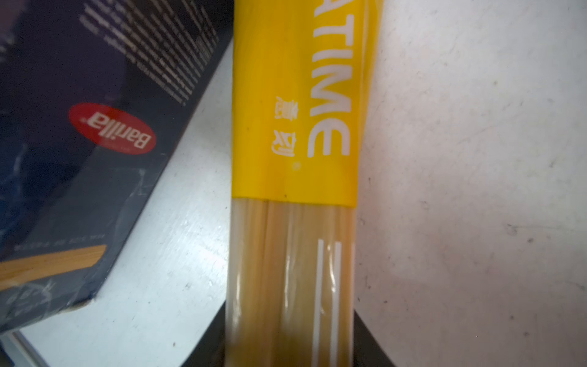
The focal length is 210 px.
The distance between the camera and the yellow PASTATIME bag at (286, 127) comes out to 7.6 centimetres.
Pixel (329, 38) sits 7.9 centimetres from the camera.
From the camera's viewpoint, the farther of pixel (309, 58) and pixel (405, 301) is pixel (405, 301).
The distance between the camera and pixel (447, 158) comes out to 10.5 centimetres.
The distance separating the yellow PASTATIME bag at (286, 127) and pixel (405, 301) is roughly 9.7 centimetres.
